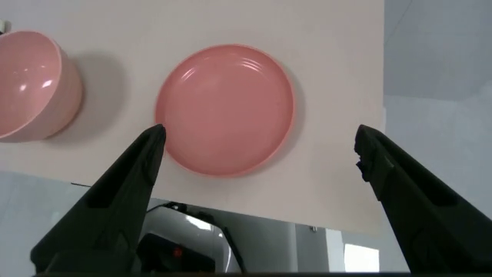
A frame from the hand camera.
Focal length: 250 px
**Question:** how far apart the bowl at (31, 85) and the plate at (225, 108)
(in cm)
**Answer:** Just about 28.3 centimeters.

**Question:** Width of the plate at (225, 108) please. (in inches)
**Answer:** Something like 6.7 inches.

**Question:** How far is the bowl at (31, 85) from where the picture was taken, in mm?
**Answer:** Roughly 356 millimeters from the viewpoint.

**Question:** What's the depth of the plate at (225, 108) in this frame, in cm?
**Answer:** Roughly 32.1 centimeters from the viewpoint.

